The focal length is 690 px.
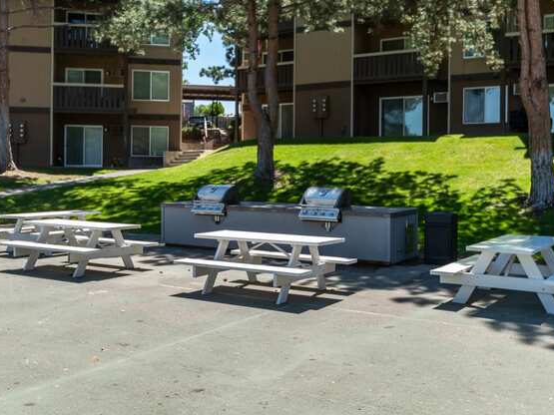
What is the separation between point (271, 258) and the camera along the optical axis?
12924mm

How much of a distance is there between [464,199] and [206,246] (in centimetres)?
655

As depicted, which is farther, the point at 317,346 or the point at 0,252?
the point at 0,252

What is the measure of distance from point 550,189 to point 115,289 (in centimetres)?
991

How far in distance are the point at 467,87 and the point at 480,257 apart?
20893 millimetres

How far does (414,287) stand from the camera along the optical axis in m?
9.82

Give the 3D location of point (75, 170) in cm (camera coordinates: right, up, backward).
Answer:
(-911, 169, -3135)

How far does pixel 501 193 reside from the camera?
16637 mm

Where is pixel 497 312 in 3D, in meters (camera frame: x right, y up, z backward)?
(2.61, -1.24, -8.16)

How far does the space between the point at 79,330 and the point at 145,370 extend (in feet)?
5.46

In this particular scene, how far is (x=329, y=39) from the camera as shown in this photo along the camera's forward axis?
31.2 m

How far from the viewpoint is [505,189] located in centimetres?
1689

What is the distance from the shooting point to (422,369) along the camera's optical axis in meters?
5.88

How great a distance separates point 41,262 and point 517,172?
40.4ft

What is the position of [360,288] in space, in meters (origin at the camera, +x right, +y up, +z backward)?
(1.19, -1.16, -9.84)

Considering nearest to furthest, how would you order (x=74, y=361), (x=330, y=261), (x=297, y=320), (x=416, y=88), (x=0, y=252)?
(x=74, y=361)
(x=297, y=320)
(x=330, y=261)
(x=0, y=252)
(x=416, y=88)

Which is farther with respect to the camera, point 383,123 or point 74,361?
point 383,123

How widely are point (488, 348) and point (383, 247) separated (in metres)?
5.26

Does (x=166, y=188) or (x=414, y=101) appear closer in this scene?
(x=166, y=188)

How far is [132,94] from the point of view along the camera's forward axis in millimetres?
35697

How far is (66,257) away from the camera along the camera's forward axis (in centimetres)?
1292

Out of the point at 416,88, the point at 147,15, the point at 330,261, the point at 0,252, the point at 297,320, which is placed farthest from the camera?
the point at 416,88

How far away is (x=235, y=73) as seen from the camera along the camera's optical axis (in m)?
33.9
